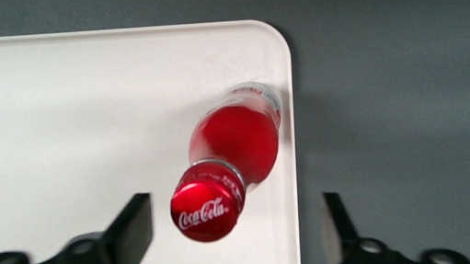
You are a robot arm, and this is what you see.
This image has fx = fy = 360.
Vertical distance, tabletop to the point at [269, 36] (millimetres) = 0
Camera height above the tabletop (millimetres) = 308
